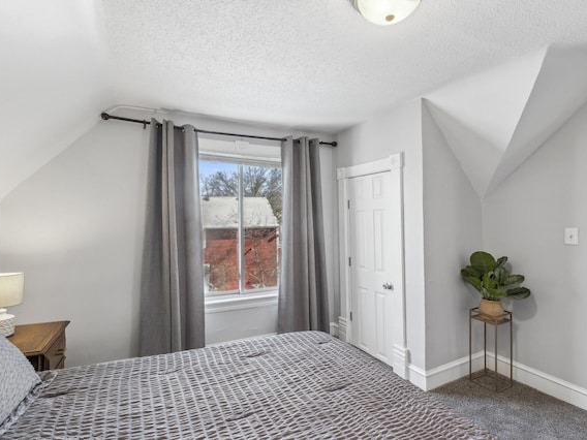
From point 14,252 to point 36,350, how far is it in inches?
39.0

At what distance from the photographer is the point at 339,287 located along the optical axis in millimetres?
3534

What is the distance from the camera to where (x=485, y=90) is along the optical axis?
7.13ft

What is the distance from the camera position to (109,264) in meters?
2.53

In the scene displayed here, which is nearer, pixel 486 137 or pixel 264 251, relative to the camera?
pixel 486 137

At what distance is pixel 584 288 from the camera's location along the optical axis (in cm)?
228

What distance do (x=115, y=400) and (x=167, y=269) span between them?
141 centimetres

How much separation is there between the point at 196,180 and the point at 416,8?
2056mm

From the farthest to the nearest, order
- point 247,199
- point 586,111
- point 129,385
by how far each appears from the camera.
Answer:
point 247,199, point 586,111, point 129,385

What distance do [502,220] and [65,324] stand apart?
357 cm

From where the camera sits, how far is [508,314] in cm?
265

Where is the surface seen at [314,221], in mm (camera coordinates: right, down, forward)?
(224, 17, 3345)

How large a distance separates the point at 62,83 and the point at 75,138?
2.87ft

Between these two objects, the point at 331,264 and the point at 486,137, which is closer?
the point at 486,137

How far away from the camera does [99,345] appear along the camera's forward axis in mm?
2475

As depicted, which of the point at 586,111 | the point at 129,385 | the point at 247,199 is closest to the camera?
the point at 129,385

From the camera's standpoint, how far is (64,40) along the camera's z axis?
4.59ft

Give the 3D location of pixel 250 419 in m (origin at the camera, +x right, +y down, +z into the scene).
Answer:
(-0.16, 0.74, 1.14)

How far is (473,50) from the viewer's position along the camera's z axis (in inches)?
71.7

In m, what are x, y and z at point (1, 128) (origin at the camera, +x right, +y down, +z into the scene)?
(-1.59, -0.50, 1.61)

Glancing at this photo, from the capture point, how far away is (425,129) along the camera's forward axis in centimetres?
253

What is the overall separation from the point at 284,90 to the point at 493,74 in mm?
1394

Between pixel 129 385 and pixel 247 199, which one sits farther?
pixel 247 199
